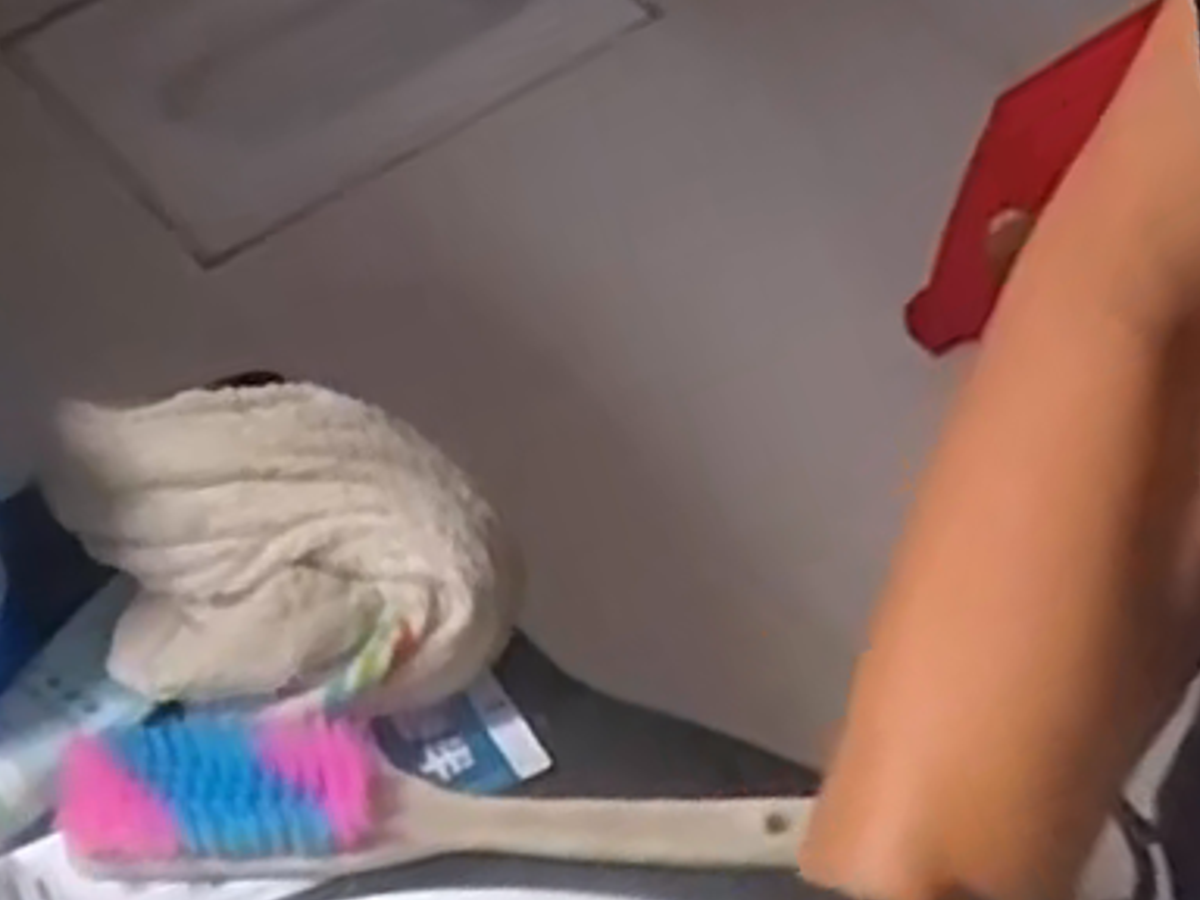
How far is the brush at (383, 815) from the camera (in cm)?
55.3
